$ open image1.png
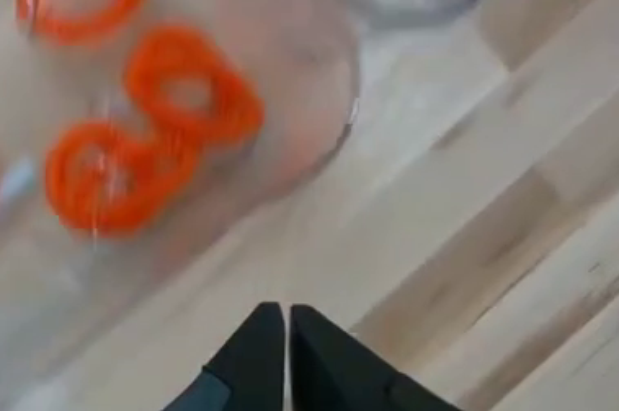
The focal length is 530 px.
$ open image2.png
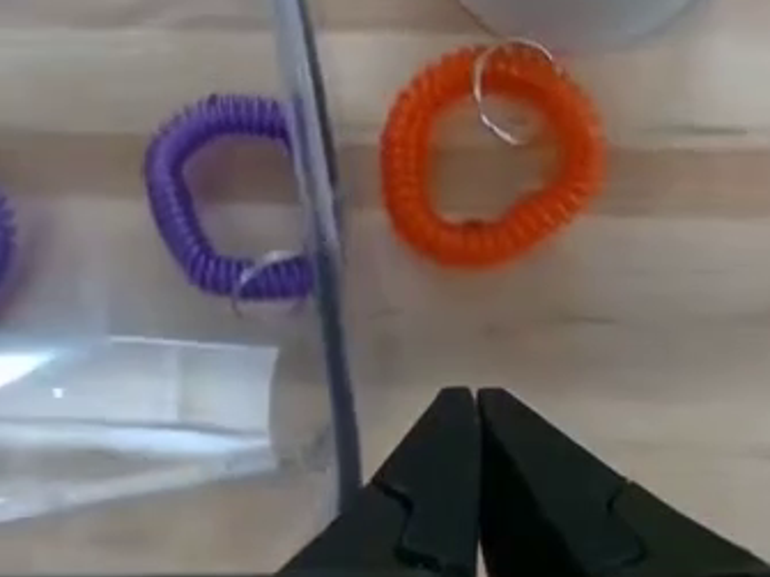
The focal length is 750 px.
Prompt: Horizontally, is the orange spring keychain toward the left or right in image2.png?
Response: right

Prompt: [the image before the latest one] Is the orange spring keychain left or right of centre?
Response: left

